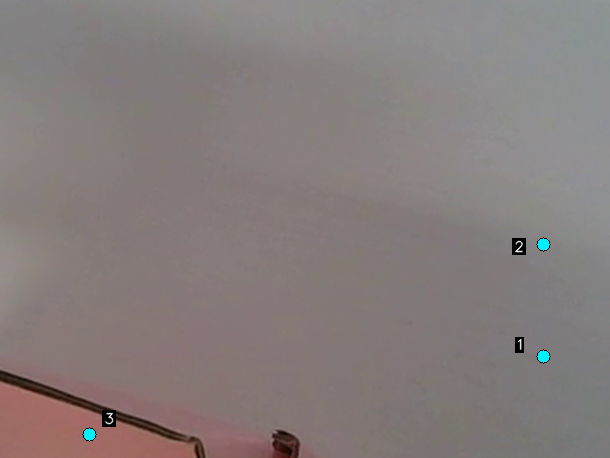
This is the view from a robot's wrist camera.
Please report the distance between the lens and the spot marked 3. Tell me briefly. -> About 0.108 m from the camera.
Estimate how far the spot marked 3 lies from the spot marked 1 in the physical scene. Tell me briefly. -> approx 0.140 m
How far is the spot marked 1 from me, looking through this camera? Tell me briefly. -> The spot marked 1 sits about 0.203 m away.
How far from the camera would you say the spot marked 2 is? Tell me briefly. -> 0.217 m.
